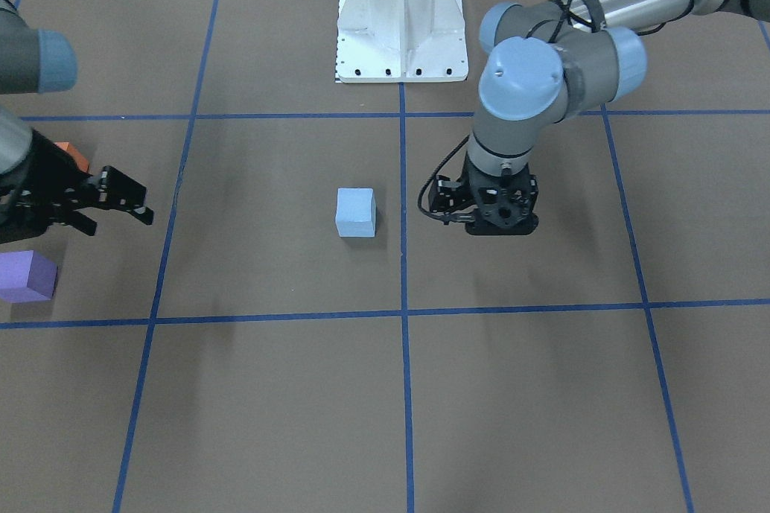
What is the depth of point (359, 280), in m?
0.851
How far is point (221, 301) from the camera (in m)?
0.827
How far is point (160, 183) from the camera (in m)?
0.914
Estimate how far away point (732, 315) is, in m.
0.857
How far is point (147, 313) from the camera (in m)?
0.816
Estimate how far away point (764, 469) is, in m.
0.759
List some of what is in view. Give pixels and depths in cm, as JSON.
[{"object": "white pedestal column", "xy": [390, 29], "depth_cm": 99.8}, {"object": "purple foam block", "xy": [12, 277], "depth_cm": 76.4}]
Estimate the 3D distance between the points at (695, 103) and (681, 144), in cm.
10.8
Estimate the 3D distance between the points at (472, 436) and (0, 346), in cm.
72.9
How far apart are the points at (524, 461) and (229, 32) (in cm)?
99.2
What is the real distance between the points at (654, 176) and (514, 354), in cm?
44.5
